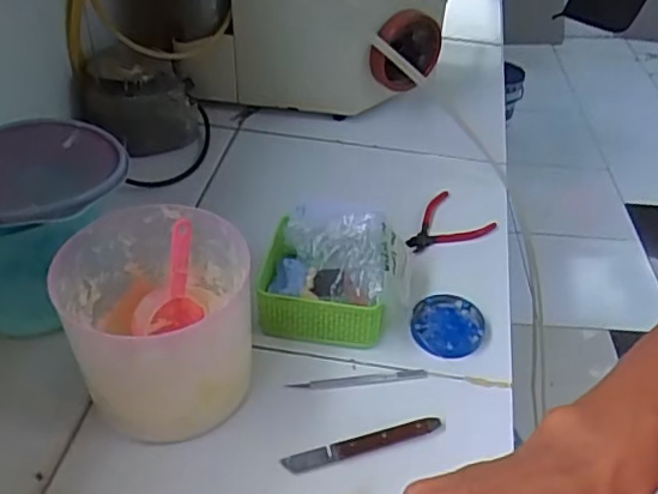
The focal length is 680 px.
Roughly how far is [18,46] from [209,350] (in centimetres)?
51.2

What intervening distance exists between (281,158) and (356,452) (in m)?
0.518

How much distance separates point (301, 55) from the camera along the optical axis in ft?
3.563

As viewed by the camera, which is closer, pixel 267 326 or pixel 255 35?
pixel 267 326

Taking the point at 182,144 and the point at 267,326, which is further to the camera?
the point at 182,144

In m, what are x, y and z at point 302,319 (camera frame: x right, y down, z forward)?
(-0.027, 0.074, 0.690)

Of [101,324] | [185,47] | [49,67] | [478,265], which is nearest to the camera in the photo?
[101,324]

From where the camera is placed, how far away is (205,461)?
0.600 meters

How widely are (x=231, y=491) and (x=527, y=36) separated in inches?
94.41

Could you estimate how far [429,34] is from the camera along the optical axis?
1048 millimetres

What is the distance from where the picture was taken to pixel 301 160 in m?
1.008

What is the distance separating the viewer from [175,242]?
640 millimetres

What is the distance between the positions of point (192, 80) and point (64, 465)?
1.967 feet

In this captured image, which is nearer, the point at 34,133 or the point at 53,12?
the point at 34,133

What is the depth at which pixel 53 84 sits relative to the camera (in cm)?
89.3

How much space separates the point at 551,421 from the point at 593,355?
1.529 metres

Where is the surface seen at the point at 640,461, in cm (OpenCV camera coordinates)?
(13.5, 9.3, 28.9)

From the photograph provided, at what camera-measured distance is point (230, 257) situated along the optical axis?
634 millimetres

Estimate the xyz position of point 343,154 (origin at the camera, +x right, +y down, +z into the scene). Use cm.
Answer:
(2.1, -13.7, 100.0)

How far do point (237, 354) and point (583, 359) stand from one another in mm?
1345

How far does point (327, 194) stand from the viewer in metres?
1.069

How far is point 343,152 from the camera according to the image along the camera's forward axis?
999 millimetres

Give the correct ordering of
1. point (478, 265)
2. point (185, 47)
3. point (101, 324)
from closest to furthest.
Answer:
1. point (101, 324)
2. point (478, 265)
3. point (185, 47)
